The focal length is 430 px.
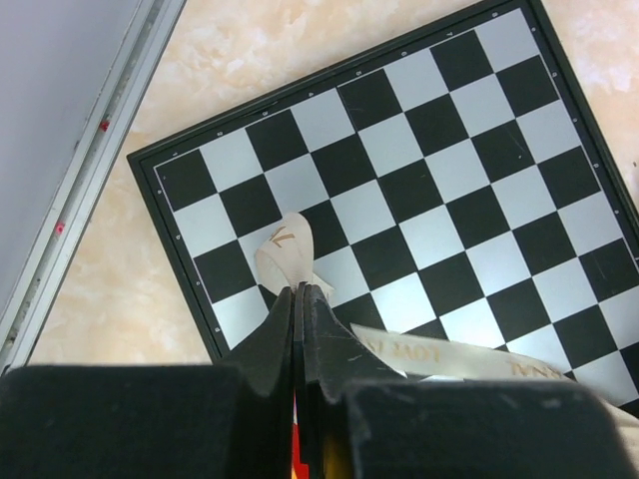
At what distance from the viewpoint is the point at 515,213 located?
0.306 m

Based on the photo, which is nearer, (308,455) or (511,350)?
(308,455)

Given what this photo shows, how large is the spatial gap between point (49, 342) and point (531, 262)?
0.360 m

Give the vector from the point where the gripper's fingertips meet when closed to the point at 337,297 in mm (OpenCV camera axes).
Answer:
(18, 21, 153)

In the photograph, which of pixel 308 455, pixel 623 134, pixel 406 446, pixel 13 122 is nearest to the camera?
pixel 406 446

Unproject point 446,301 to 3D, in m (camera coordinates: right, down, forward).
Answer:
(0.088, 0.043, 0.303)

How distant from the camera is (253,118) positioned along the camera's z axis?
0.304 meters

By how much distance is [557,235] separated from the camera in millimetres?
306

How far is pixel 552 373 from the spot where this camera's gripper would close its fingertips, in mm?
117

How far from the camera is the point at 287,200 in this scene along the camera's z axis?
30.3 cm

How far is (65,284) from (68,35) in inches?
7.31

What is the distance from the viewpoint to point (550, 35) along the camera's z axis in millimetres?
309

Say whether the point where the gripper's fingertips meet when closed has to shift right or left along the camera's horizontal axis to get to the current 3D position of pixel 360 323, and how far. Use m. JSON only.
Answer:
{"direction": "right", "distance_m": 0.034}

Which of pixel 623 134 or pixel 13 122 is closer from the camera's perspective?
pixel 13 122

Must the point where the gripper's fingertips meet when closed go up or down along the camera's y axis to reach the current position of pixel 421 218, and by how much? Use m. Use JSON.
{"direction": "up", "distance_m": 0.034}

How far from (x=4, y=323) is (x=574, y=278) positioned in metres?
0.462

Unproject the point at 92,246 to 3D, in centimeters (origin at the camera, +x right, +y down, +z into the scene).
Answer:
(-17.4, 0.6, 32.1)

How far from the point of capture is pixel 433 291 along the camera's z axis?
30.3 cm

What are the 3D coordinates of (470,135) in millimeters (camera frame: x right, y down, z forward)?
(106, -73, 306)

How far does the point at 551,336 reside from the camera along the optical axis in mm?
305

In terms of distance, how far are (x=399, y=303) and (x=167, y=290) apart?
172 mm

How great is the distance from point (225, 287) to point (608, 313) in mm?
269

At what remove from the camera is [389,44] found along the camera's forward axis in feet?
1.006

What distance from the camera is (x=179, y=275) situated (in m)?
0.301

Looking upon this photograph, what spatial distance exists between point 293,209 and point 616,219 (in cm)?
22.7

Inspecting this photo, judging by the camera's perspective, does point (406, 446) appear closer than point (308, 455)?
Yes

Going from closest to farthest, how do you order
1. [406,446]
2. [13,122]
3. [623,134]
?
[406,446], [13,122], [623,134]
